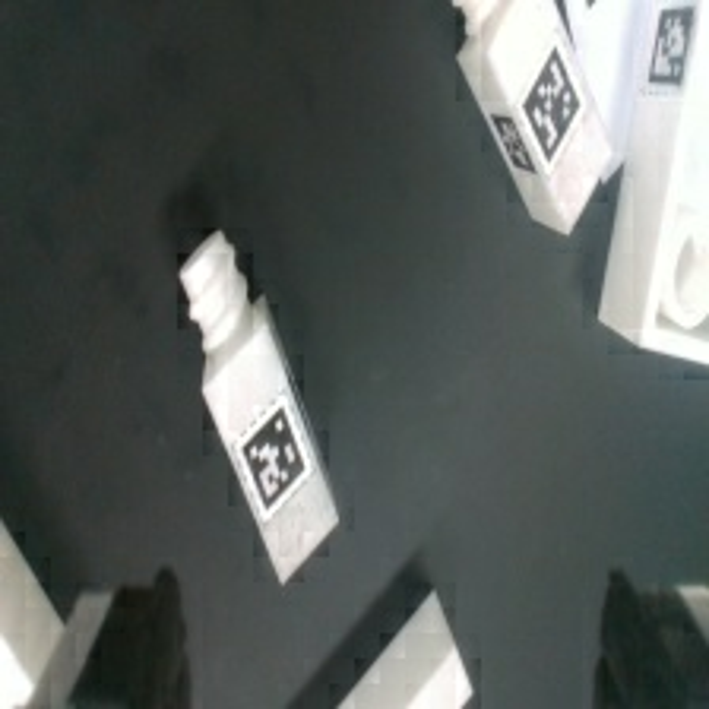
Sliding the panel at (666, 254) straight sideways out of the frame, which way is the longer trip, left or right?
left
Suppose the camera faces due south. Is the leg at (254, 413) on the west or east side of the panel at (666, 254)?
east
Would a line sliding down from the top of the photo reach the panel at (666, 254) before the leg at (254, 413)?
yes
